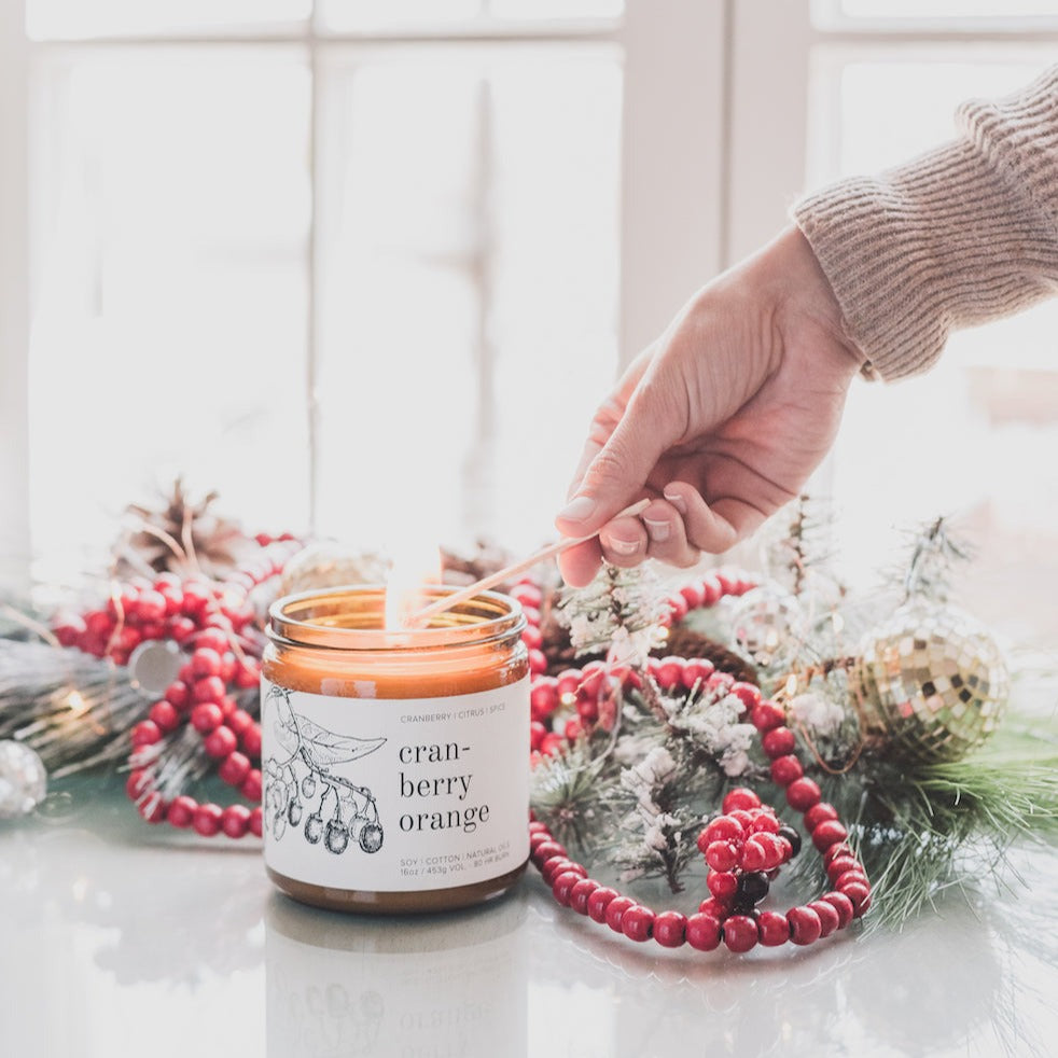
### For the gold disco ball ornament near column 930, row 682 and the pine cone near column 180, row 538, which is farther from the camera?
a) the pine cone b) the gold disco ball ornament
a)

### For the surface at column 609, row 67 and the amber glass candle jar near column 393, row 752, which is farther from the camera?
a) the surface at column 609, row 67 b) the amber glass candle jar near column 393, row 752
a)

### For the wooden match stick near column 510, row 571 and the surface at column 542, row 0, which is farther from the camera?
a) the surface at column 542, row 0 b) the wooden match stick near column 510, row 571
a)

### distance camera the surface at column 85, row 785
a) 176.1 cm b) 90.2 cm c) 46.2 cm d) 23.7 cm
b)

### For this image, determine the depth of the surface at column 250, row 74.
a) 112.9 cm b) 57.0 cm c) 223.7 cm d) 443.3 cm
a)

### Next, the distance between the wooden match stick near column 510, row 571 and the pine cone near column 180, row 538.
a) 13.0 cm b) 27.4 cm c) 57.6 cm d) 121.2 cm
b)

